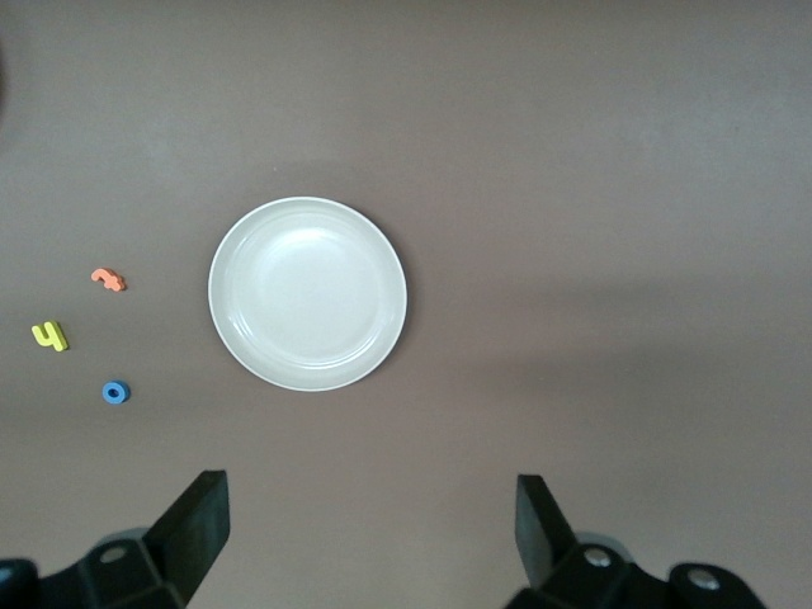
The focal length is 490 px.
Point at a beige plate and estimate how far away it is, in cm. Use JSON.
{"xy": [306, 293], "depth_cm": 51.3}
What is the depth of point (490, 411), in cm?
54.4
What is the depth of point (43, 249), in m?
0.51
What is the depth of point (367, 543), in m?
0.58
